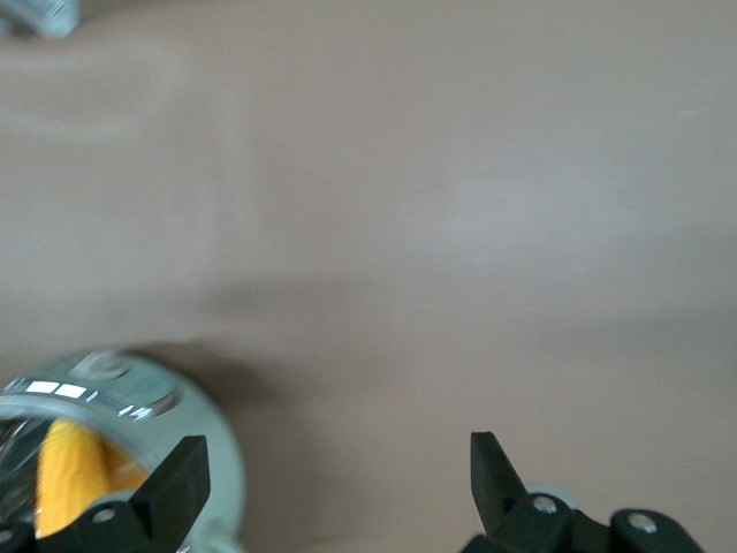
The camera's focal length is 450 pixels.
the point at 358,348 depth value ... 17.1 inches.
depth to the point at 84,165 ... 17.0 inches.
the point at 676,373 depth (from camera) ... 16.9 inches.
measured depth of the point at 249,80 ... 16.6 inches.
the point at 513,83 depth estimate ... 16.4 inches.
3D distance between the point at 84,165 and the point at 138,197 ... 2.4 inches.
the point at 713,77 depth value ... 16.3 inches.
